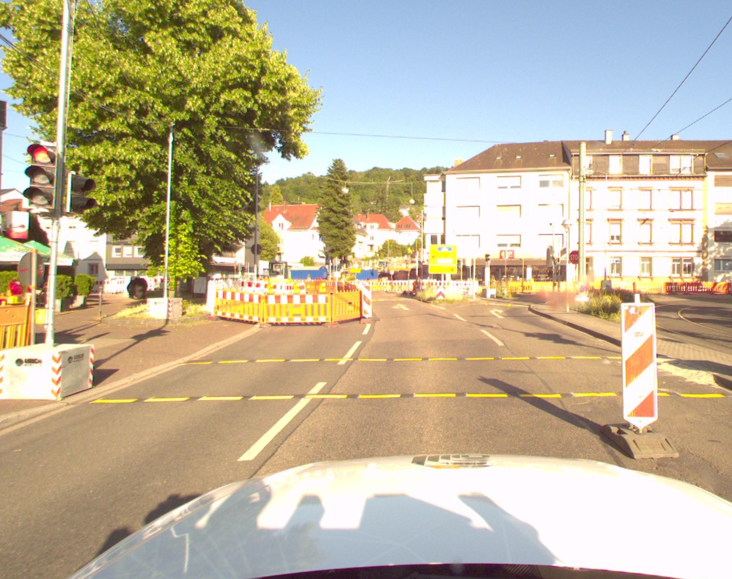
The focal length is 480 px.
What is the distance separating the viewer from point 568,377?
6.90 m

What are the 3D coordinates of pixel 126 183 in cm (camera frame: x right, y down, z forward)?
(-705, -318, 1574)

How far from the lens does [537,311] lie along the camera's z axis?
63.2 ft

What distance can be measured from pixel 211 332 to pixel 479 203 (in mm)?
38411

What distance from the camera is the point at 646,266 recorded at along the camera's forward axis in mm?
43097

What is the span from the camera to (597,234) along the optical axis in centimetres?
4397

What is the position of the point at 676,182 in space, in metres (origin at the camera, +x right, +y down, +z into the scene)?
(30.43, -10.30, 42.20)

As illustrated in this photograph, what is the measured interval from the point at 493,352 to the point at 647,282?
3563cm

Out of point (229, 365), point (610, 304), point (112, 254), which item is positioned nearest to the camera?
point (229, 365)

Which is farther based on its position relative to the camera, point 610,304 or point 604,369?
point 610,304

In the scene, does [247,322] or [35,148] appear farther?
[247,322]

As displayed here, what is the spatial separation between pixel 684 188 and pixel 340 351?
4615cm

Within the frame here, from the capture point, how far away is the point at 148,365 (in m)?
9.42

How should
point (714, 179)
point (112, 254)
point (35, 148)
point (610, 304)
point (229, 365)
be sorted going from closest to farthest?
point (35, 148) < point (229, 365) < point (610, 304) < point (714, 179) < point (112, 254)

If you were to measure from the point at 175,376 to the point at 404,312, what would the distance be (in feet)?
42.7

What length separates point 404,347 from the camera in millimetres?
10392

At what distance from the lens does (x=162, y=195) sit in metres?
17.6

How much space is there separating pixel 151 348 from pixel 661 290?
41001 millimetres

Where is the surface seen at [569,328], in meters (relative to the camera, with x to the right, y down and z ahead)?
(6.02, 1.14, 13.32)

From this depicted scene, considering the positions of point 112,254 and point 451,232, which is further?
point 112,254

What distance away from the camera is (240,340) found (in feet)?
42.2

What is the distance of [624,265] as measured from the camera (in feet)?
142

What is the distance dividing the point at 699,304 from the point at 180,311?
26475 mm
